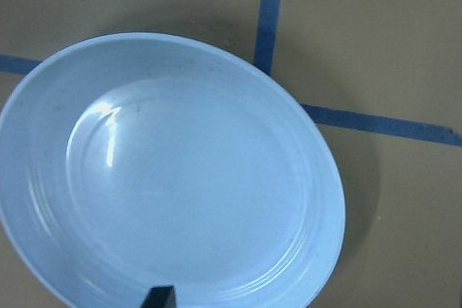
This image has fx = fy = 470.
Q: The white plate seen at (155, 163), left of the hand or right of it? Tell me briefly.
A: Relative to my fingers, the white plate seen at (155, 163) is on my left.
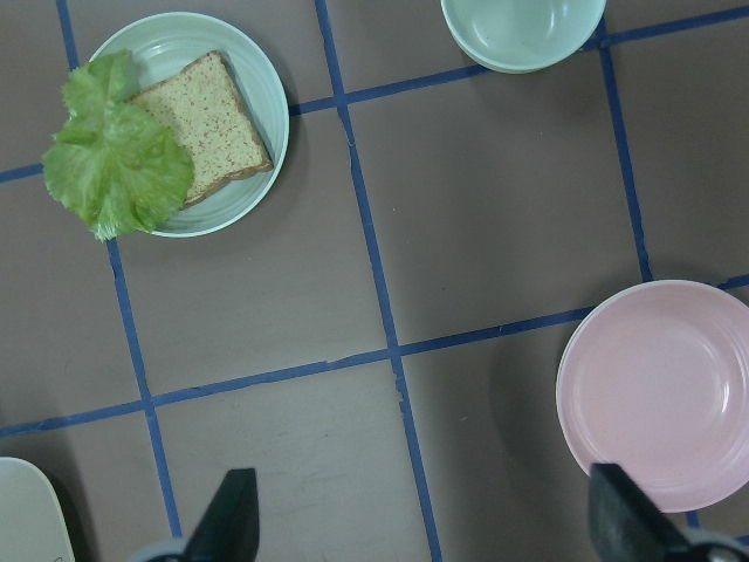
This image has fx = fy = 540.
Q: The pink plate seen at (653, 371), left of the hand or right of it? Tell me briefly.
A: Relative to my fingers, the pink plate seen at (653, 371) is on my right.
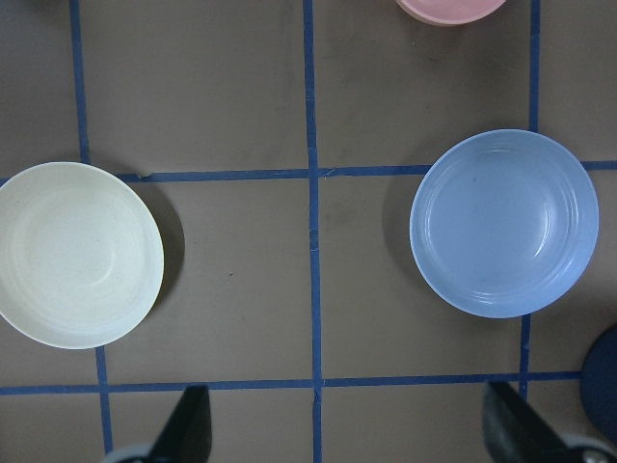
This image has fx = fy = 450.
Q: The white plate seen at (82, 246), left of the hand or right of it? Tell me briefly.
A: Relative to my fingers, the white plate seen at (82, 246) is on my left.
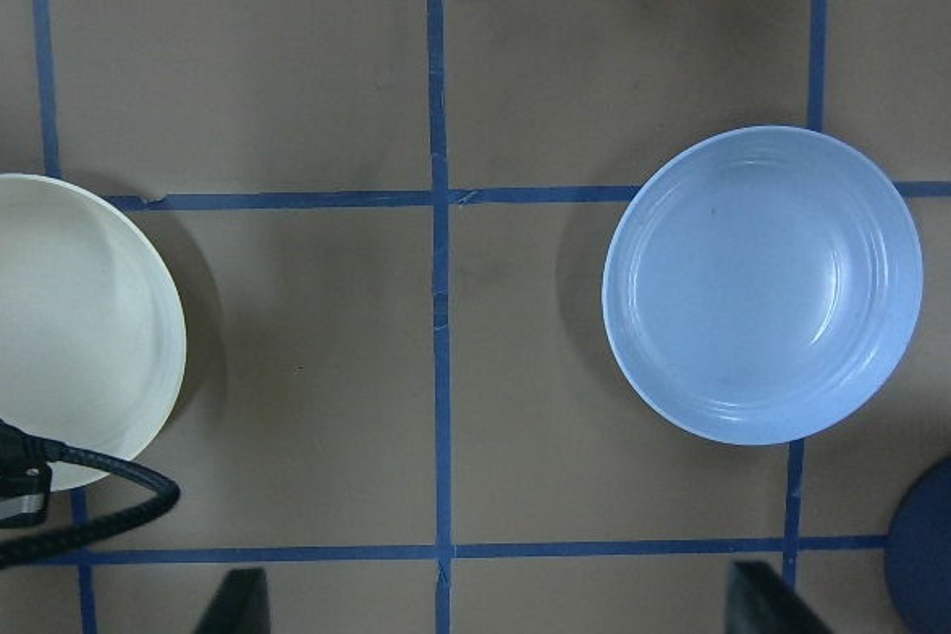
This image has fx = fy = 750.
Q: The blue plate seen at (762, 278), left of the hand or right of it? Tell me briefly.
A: Relative to my fingers, the blue plate seen at (762, 278) is on my right.
